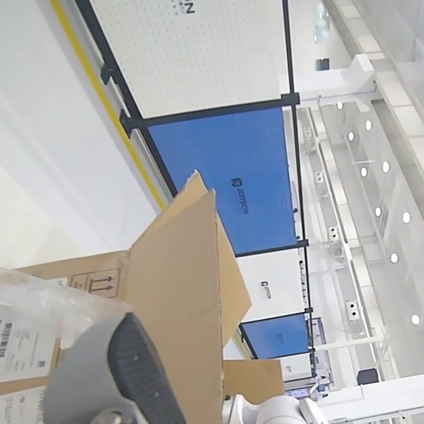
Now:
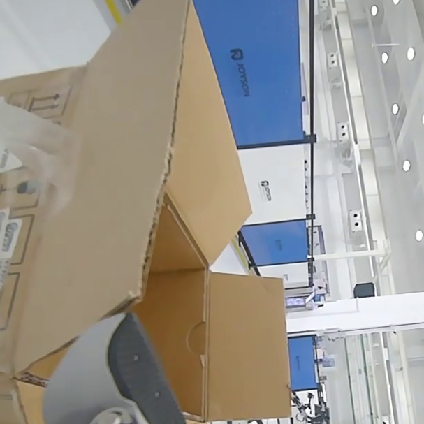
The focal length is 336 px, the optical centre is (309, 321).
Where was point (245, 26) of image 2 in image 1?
[243, 161]
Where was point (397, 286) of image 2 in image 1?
[400, 370]
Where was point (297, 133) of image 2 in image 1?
[291, 239]
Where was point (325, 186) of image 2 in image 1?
[321, 281]
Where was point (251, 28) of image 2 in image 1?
[248, 162]
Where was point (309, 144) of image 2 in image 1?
[302, 248]
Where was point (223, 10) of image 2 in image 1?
[224, 150]
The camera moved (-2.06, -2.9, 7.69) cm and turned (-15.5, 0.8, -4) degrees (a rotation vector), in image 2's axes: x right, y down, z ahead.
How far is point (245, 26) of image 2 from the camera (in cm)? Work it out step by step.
Same point in image 1: (243, 161)
Lens distortion: too large to triangulate
Estimated depth ≈ 203.1 cm
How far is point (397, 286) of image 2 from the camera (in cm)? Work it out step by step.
Same point in image 1: (400, 370)
Lens distortion: small
With the camera's turn undone = (400, 370) rotated by (15.5, -0.8, 4) degrees = (394, 285)
Shift in x = 394 - 397 = -3 px, too small to triangulate
Estimated depth ≈ 672.9 cm
